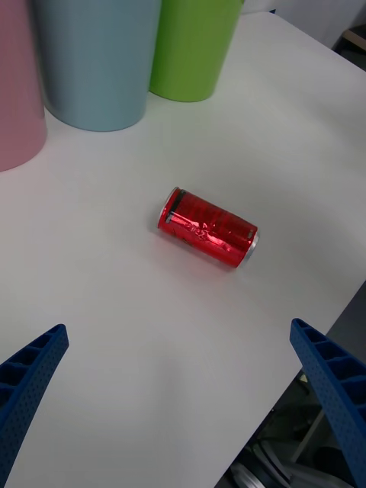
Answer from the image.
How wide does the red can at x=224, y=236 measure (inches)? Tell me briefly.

About 2 inches, judging by the image.

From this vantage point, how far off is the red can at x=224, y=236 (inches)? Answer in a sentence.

It's about 12 inches away.

